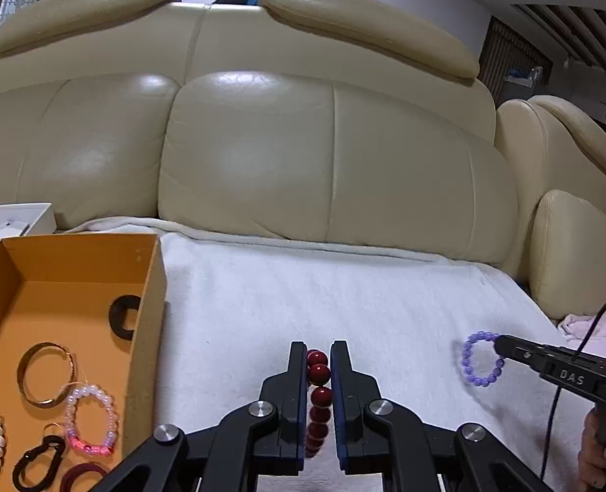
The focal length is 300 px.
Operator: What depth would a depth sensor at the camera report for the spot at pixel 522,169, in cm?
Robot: 57.5
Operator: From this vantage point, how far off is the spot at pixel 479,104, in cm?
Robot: 60.4
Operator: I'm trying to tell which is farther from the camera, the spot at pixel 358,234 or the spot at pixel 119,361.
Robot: spot at pixel 358,234
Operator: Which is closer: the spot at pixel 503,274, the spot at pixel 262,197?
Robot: spot at pixel 262,197
